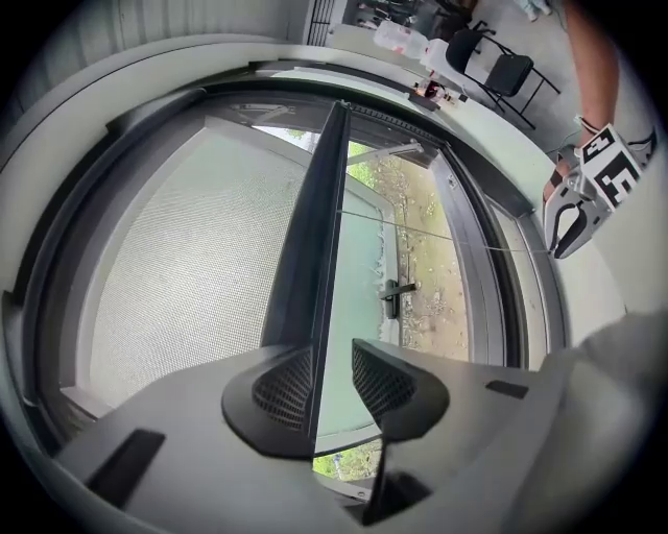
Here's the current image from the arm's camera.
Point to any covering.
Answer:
column 188, row 272
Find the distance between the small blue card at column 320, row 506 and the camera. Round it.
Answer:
Not in frame
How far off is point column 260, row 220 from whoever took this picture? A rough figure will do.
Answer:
358 millimeters
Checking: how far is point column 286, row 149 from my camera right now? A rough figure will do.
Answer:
440 millimeters
